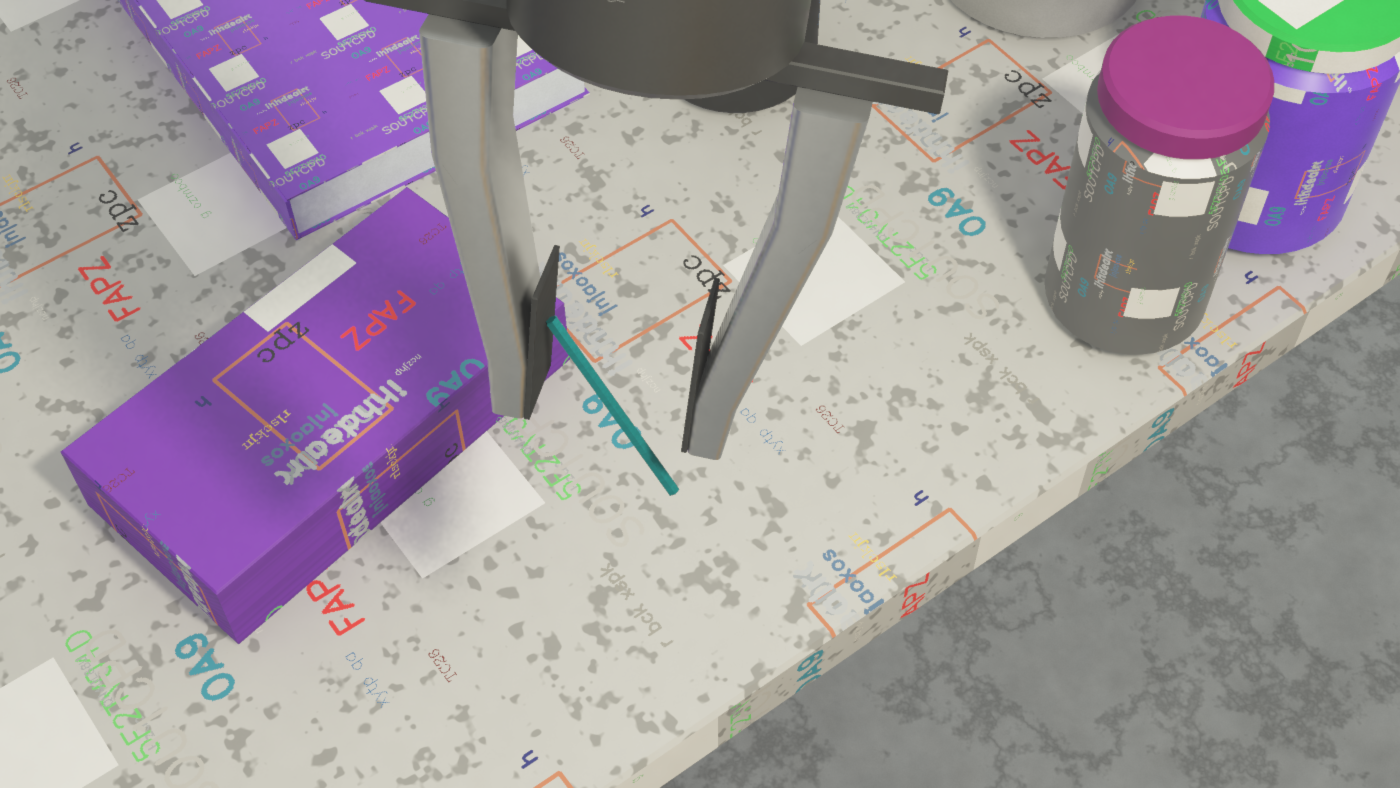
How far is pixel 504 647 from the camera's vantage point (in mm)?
687

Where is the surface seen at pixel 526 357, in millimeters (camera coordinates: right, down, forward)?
(-44, -9, 473)

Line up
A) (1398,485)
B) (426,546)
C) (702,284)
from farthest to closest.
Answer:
(1398,485)
(702,284)
(426,546)

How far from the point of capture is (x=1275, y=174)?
2.442 ft

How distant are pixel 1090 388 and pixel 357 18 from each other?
0.362m

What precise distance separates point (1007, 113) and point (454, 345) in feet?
0.926

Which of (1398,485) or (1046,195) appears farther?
(1398,485)

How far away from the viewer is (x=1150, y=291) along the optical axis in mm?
721

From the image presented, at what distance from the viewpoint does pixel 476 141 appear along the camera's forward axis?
0.429m

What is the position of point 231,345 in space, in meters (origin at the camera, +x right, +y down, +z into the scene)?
(-0.179, -0.019, 0.718)

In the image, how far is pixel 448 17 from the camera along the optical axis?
419mm

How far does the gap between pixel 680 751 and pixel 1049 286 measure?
24.6 centimetres

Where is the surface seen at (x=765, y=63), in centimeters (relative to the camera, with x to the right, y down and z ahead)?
(1.4, -7.0, 39.5)

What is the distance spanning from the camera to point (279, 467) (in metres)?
0.686

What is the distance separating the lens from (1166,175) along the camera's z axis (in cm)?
66.8

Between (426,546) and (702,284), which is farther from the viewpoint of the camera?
(702,284)

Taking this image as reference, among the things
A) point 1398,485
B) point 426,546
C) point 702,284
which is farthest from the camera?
point 1398,485

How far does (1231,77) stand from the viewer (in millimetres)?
668

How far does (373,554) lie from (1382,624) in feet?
3.882

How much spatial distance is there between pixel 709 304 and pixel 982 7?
44.3cm

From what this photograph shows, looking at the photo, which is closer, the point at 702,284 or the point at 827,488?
the point at 827,488

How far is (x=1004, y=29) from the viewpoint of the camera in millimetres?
862

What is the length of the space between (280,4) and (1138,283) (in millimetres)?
401
